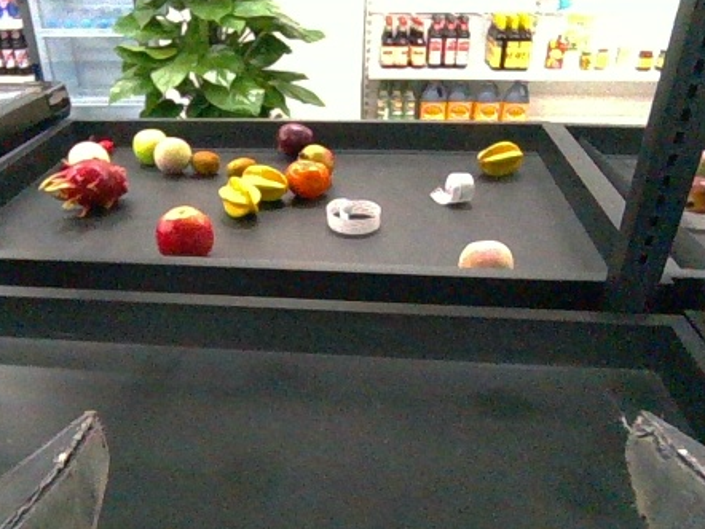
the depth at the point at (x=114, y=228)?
About 113.0 cm
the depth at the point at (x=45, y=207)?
About 121.2 cm
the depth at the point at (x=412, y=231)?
About 113.2 cm
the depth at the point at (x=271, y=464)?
About 65.4 cm
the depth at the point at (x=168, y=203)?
About 123.4 cm
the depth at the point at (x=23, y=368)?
About 77.8 cm
